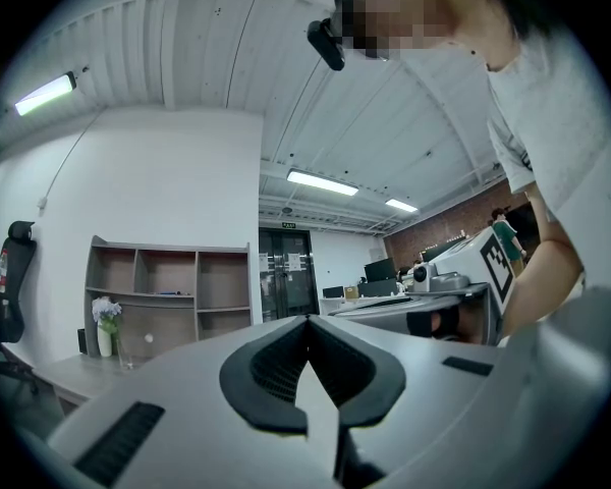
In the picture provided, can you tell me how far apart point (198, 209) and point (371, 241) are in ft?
16.054

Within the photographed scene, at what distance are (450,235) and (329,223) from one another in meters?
3.268

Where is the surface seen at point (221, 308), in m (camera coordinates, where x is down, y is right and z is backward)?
(0.294, -0.390, -0.631)

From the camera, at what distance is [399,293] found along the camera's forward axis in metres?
1.857

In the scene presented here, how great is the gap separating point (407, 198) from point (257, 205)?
3.700 m

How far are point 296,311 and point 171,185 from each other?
329.3 cm

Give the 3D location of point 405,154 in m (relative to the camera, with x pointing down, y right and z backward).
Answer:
(-1.438, 1.582, -1.974)

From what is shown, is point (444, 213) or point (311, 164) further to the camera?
point (444, 213)

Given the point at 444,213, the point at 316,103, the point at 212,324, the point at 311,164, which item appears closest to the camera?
the point at 212,324

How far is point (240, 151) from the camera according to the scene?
1065mm

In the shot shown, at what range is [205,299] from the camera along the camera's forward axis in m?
0.666

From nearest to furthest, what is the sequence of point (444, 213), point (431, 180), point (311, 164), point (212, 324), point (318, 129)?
point (212, 324) → point (318, 129) → point (311, 164) → point (431, 180) → point (444, 213)

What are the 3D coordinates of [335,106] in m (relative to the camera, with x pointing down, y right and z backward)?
(-1.502, 0.320, -1.323)

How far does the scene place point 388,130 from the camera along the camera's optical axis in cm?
160.0

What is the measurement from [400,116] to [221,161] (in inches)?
81.26

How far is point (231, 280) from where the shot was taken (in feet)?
2.476

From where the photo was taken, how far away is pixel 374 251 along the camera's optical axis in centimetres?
474.1

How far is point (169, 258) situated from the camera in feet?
2.106

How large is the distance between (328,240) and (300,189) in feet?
6.129

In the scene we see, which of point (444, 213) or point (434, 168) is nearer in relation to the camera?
point (434, 168)

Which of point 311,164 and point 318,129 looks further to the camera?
point 311,164

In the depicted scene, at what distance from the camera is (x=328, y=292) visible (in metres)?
3.301

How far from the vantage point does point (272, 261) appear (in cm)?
347.9
